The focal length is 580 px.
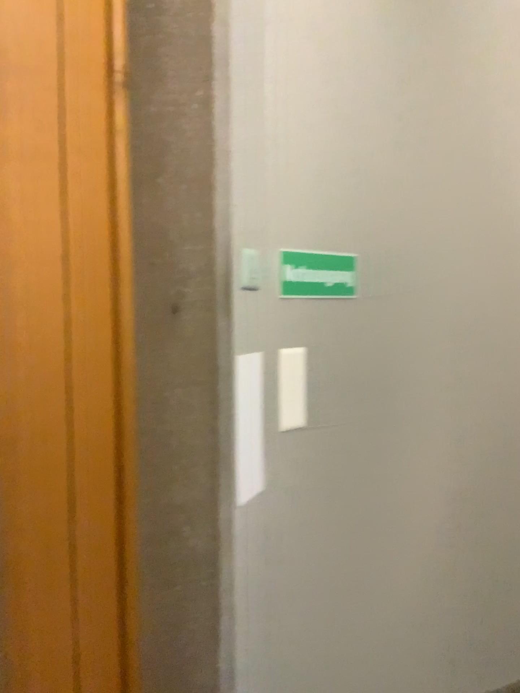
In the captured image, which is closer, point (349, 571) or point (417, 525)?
point (349, 571)

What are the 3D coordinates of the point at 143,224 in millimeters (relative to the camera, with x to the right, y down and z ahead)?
(-218, -216, 1103)

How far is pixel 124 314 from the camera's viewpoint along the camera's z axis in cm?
110

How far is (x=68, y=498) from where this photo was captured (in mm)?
1006

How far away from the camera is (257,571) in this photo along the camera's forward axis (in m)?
1.37

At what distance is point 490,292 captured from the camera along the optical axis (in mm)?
1821

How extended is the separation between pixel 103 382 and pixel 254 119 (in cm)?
66

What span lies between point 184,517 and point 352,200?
3.15ft

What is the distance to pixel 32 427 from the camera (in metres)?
0.94

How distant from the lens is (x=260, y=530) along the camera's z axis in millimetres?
1385

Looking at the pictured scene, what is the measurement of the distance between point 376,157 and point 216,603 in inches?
48.7

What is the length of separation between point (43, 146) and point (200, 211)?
30 cm

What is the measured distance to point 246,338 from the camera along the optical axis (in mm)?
1321

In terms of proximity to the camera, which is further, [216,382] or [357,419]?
[357,419]

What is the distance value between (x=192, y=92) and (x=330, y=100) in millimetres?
562

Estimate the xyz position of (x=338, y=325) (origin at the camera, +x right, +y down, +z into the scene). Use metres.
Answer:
(0.22, -0.04, 1.60)

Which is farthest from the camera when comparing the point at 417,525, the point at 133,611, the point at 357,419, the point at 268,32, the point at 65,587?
the point at 417,525

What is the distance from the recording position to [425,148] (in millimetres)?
1784

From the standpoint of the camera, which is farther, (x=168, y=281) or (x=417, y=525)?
(x=417, y=525)

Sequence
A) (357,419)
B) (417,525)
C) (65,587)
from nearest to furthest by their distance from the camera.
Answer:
1. (65,587)
2. (357,419)
3. (417,525)

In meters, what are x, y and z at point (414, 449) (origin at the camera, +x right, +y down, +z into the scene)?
(0.48, 0.34, 1.81)

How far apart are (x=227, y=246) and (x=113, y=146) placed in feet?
0.92

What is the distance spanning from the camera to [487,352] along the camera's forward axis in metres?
1.84
